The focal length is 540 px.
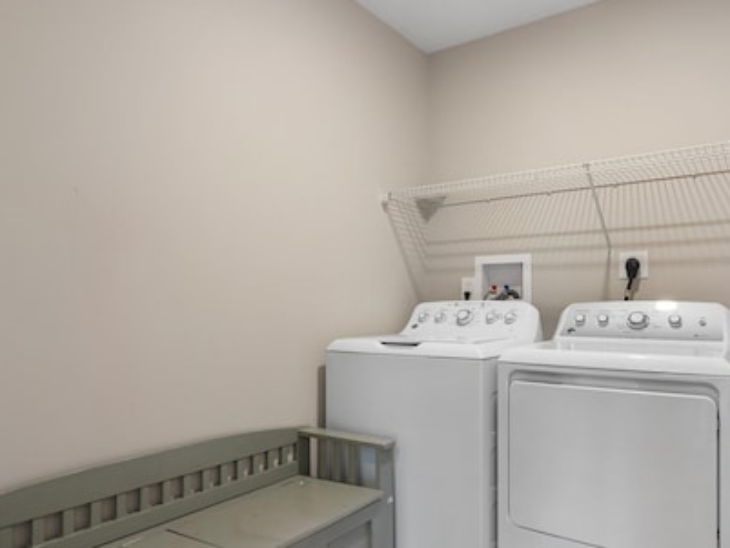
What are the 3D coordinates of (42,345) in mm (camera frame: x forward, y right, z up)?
(1445, -831, -189)

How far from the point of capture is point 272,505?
1.77 metres

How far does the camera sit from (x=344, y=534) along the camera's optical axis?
5.60 ft

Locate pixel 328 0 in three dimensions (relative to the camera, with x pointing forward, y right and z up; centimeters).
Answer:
(244, -15, 118)

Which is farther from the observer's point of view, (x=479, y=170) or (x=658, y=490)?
(x=479, y=170)

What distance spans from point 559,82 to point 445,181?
2.47ft

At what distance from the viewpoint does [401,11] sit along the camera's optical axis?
266 centimetres

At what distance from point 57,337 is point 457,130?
219 cm

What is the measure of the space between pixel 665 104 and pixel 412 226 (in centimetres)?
131

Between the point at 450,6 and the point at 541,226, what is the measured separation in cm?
112

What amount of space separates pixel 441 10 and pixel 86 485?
7.98 feet

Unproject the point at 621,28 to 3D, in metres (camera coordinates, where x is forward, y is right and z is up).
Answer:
(2.41, 1.16, 1.10)

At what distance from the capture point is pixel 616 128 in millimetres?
2379

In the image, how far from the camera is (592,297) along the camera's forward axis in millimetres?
2394

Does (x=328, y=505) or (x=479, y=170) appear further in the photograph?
(x=479, y=170)

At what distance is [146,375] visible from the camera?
1665mm

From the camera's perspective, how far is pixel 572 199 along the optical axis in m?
2.50

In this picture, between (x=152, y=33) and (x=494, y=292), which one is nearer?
(x=152, y=33)

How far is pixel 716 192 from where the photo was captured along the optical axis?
6.99 ft

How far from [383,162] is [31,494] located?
1976 millimetres

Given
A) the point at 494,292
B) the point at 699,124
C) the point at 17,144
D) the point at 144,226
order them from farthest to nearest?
1. the point at 494,292
2. the point at 699,124
3. the point at 144,226
4. the point at 17,144

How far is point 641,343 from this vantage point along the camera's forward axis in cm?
192

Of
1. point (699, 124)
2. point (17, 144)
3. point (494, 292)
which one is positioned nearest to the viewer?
point (17, 144)
